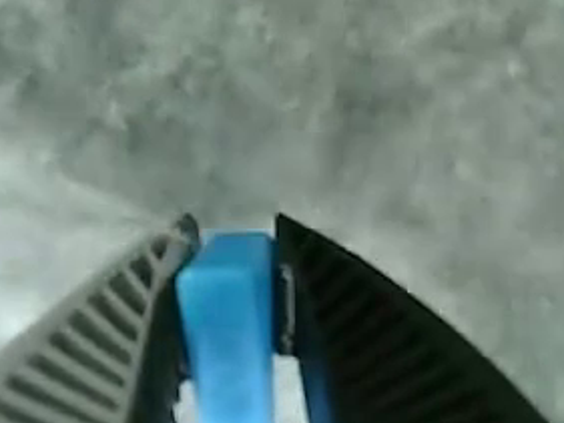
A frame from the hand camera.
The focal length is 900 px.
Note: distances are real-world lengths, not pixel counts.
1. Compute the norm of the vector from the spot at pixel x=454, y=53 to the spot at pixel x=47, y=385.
6.4 centimetres.
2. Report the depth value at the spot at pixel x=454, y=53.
11.7 centimetres.
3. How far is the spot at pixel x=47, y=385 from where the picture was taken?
9.5 centimetres.
